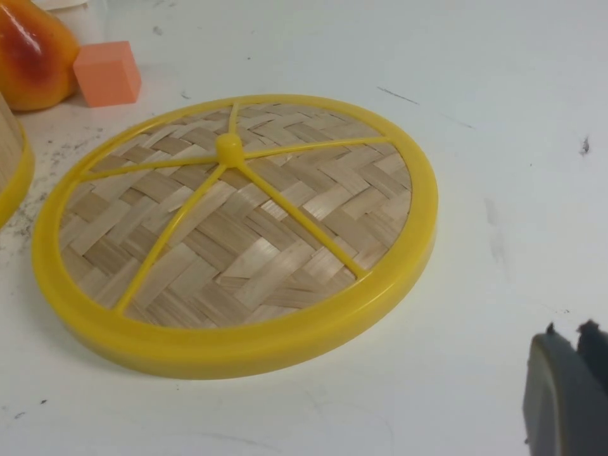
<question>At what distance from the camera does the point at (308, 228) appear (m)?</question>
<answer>0.283</answer>
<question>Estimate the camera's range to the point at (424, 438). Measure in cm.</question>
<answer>22.7</answer>
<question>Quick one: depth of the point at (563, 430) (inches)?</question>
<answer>3.1</answer>
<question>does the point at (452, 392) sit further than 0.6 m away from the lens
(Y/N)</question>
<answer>N</answer>
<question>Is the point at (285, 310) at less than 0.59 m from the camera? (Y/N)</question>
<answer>Y</answer>
